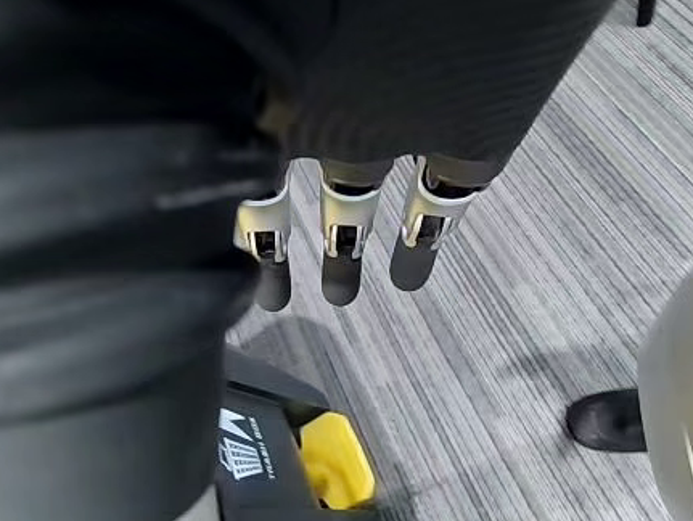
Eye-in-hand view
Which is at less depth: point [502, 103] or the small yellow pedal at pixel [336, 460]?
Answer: point [502, 103]
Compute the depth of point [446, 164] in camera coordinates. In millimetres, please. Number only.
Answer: 110
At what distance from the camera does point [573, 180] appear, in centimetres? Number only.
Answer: 66.4
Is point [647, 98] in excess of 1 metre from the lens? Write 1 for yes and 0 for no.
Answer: 0
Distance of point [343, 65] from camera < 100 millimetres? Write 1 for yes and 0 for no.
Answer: 1
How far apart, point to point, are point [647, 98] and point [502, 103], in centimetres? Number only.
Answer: 71.6
